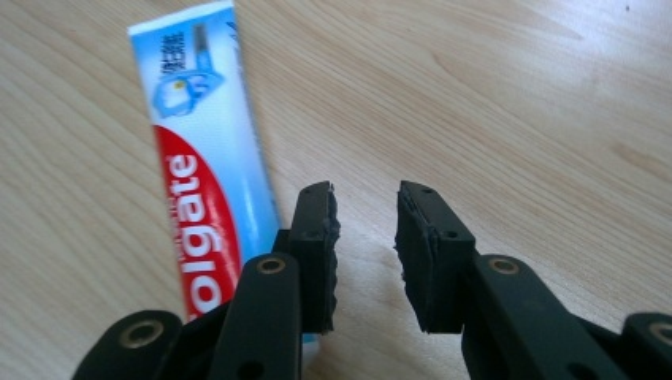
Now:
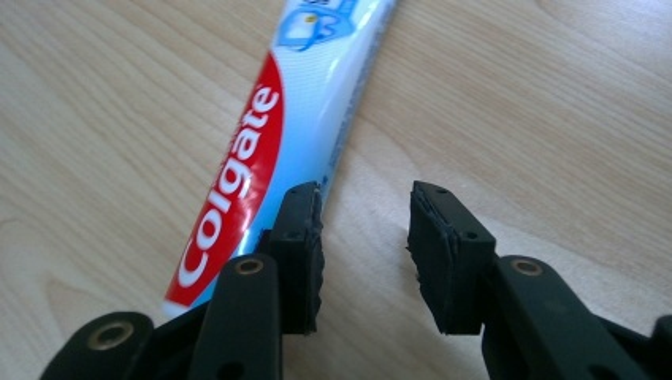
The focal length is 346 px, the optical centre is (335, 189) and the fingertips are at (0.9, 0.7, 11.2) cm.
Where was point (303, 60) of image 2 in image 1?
[197, 120]
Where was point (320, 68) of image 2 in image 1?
[218, 119]
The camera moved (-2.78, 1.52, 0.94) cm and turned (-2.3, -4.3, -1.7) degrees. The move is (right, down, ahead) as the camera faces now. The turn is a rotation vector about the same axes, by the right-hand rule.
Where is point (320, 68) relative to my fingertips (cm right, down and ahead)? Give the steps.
In image 1: (218, 119)
Lens distortion: small
Without the rotation = (218, 119) rotated by (2.3, 4.3, 1.7) degrees = (248, 103)
Parallax in x = 248 - 320 = -72 px
Pixels from centre = 248 - 335 = -87 px
Depth = (focal length * move right - pixels from centre * move ahead) / parallax = (346 * (-2.78) - (-87) * 0.94) / (-72) = (-961.88 - (-81.78)) / (-72) = -880.1 / (-72) = 12.2 cm
Right of the camera = (x - centre x) * depth / focal length = (320 - 335) * 12.2 / 346 = -0.5 cm
Down from the camera = (y - centre y) * depth / focal length = (68 - 189) * 12.2 / 346 = -4.3 cm
Offset = (right, down, depth) - fingertips = (-0.5, -4.3, 12.2) - (0.9, 0.7, 11.2) = (-1.4, -5.0, 1.0) cm
Between the fingers? no
